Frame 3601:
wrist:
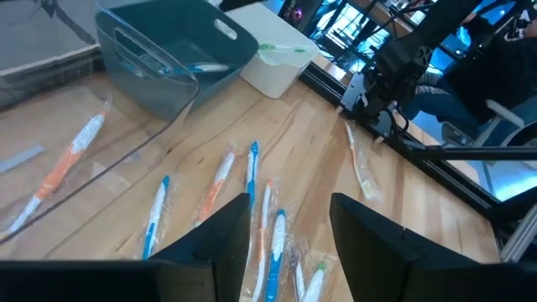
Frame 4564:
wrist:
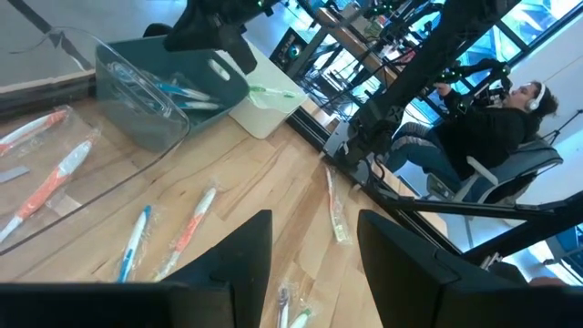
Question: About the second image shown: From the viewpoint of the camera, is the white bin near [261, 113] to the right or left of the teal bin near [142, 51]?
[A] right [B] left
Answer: A

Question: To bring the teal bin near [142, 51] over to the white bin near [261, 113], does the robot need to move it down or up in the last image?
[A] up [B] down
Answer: B

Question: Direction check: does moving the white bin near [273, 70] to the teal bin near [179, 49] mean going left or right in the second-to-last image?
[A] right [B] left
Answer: B

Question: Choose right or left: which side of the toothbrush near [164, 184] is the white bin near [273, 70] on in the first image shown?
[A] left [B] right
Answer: B

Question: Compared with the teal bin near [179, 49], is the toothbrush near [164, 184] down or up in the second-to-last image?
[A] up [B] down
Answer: B

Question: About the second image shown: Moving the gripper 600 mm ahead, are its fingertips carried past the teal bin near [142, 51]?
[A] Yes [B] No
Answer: A

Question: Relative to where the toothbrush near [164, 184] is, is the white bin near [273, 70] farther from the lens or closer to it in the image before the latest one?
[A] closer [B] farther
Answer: B

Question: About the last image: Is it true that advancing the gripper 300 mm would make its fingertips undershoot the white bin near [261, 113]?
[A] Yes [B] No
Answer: A

